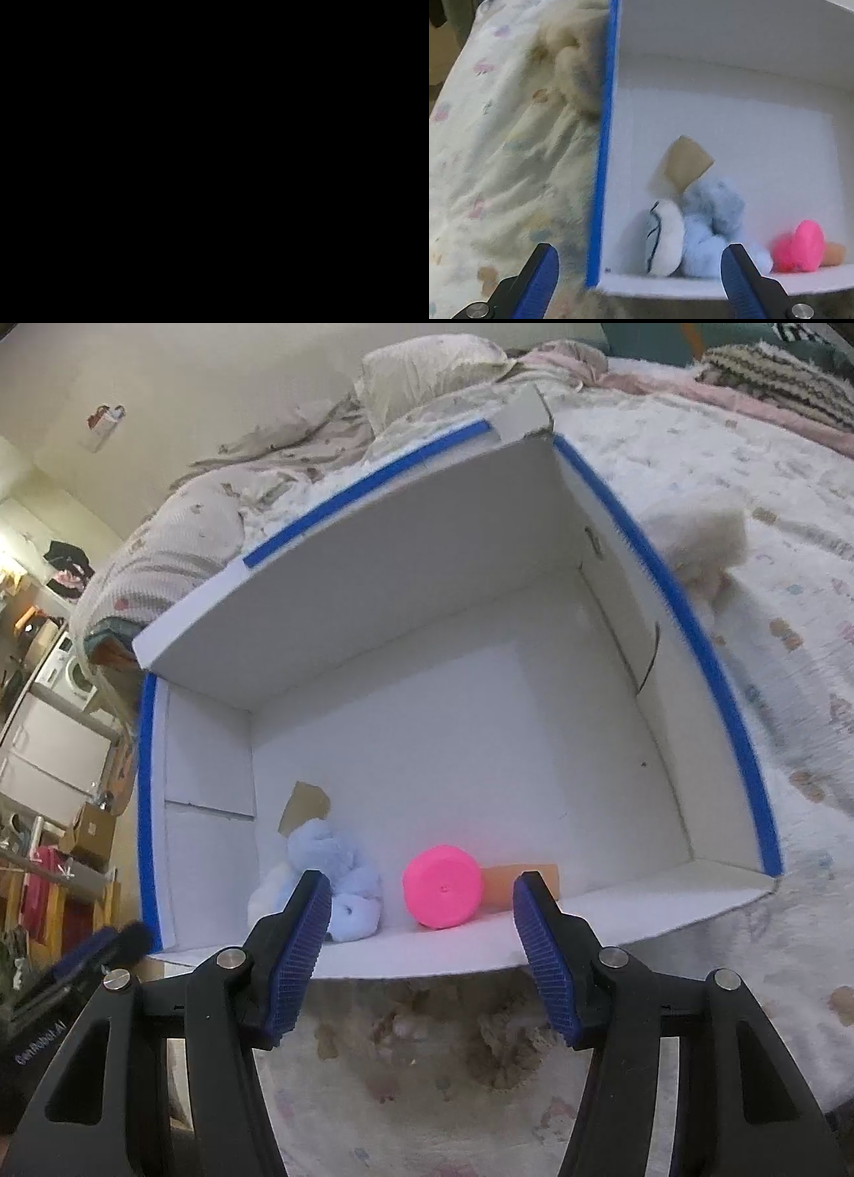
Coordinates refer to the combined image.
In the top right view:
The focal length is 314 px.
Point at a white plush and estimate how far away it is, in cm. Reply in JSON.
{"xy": [663, 236], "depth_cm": 21.8}
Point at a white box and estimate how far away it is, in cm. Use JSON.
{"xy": [744, 38], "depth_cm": 27.9}
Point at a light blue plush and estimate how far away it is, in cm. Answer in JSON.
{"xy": [714, 222], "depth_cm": 24.0}
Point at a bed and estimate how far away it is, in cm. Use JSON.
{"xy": [501, 145], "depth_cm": 28.8}
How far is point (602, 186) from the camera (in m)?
0.157
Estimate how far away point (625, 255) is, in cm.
25.3
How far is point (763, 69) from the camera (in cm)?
32.4
